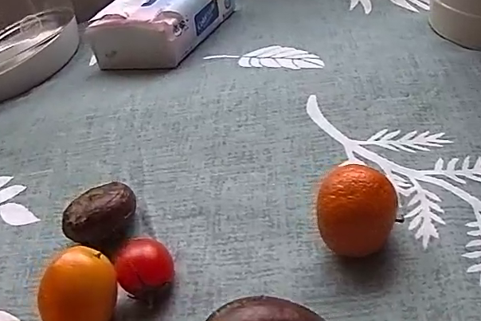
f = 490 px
Judging by depth from the camera, is the small red tomato at 142,263 farther or closer than the tissue pack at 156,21?
[A] closer [B] farther
Answer: A
With the gripper camera view in mind, would the small red tomato at 142,263 be narrower than 0.6in?
[A] Yes [B] No
Answer: B
With the tissue pack as the reference, is the small red tomato at 142,263 down or up on screen?
[A] down [B] up
Answer: A
